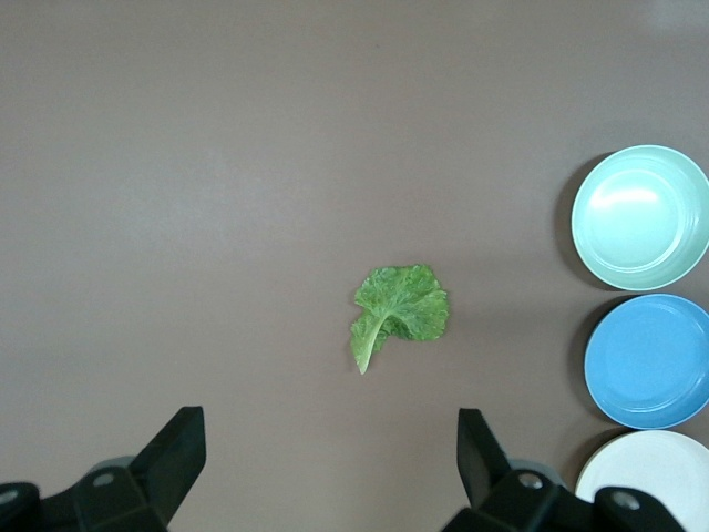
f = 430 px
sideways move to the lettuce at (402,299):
0.072 metres to the right
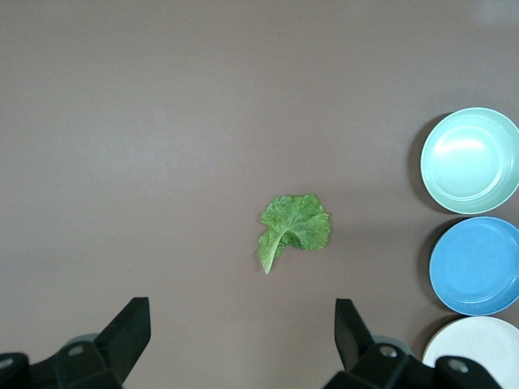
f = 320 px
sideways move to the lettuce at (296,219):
0.075 metres to the right
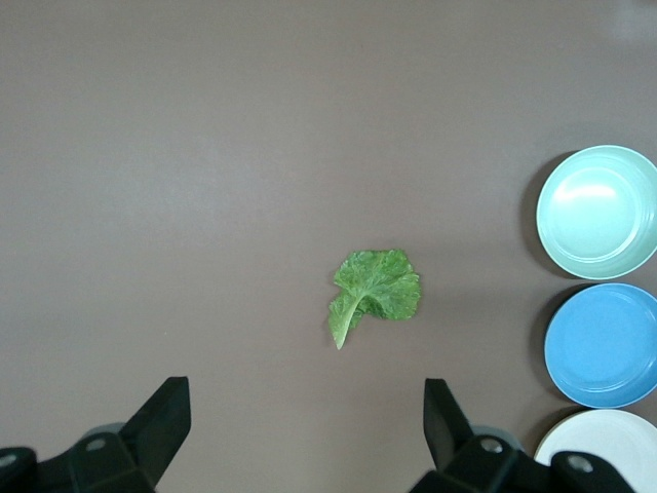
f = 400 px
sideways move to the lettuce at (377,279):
0.078 metres to the right
